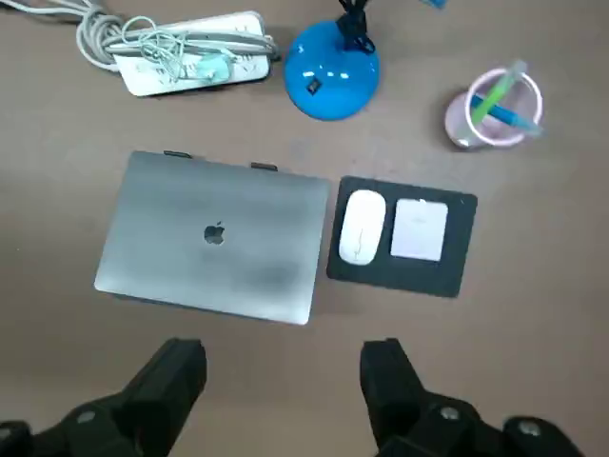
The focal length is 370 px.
Input: how wide would u say the white phone is
No need to be exact.
Output: My estimate is 3 inches.
Input: Give me a length estimate for the white mouse. No need to be exact.
Output: Somewhere around 4 inches.
Input: Give me the direct distance from the silver laptop at (216, 236) to the white phone at (421, 230). No need to be exact.
Output: My estimate is 12 inches.
Input: How wide is the white mouse from the gripper's point of view? No need to be exact.
Output: Best guess: 2 inches.
Input: Along the viewing direction, how far away is the blue desk lamp? No need to be exact.
Output: Looks like 21 inches.
